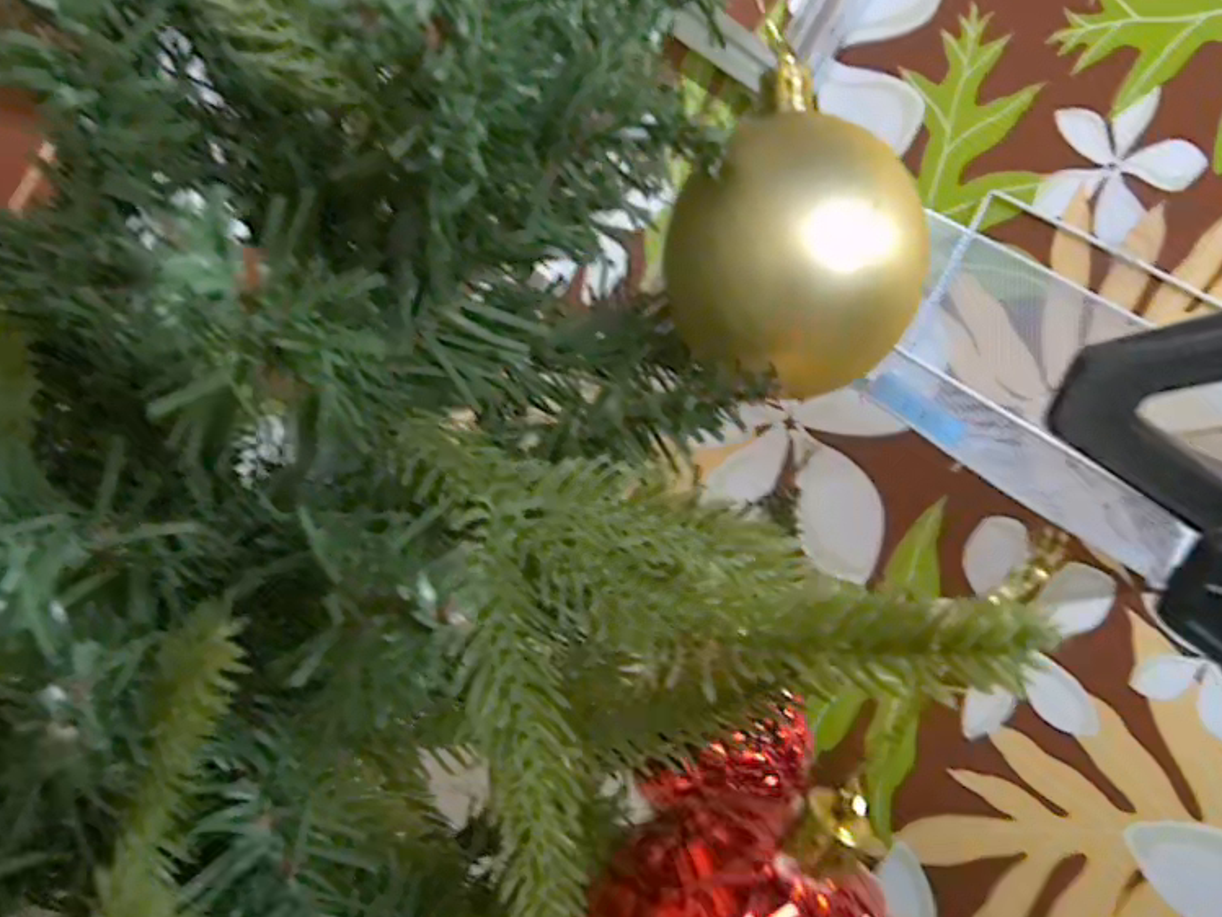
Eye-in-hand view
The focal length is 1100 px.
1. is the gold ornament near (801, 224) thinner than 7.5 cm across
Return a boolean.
True
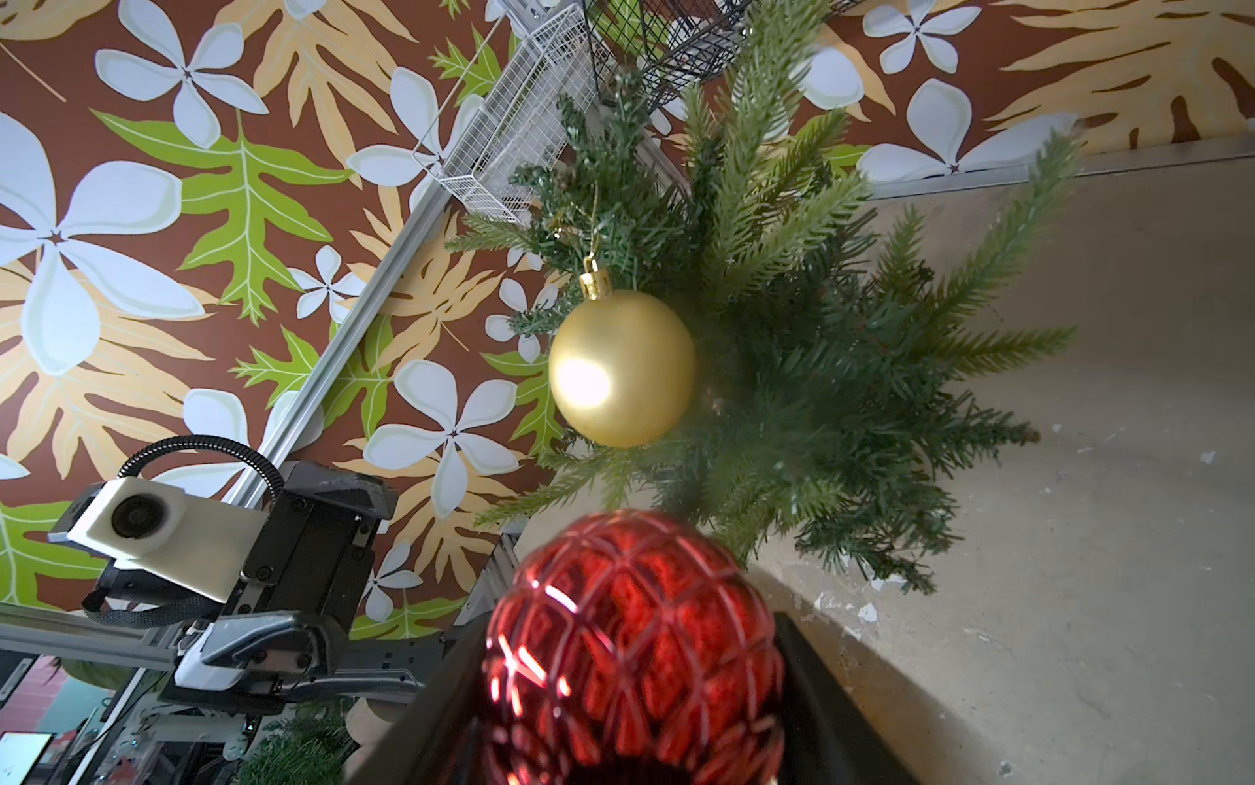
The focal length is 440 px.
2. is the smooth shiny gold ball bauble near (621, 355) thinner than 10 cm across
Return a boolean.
True
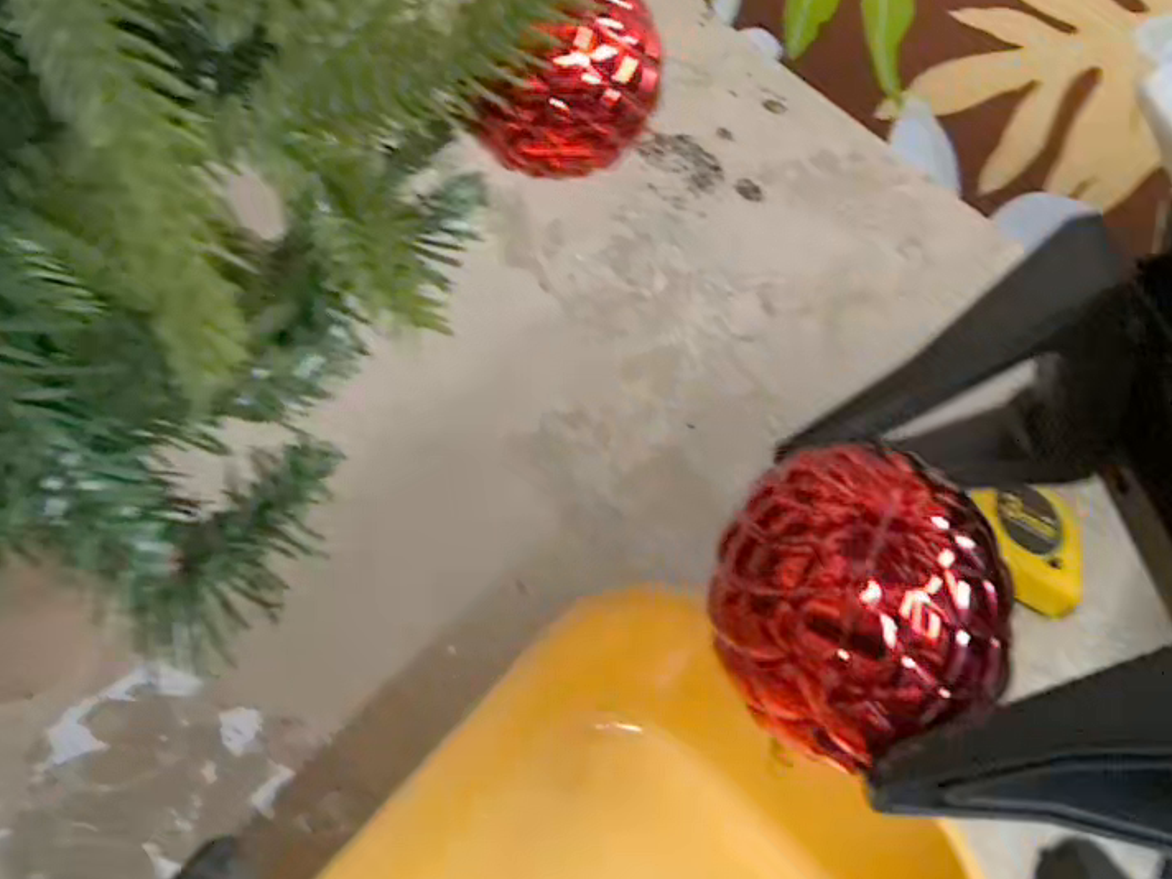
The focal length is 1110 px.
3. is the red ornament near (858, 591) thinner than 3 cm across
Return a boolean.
False
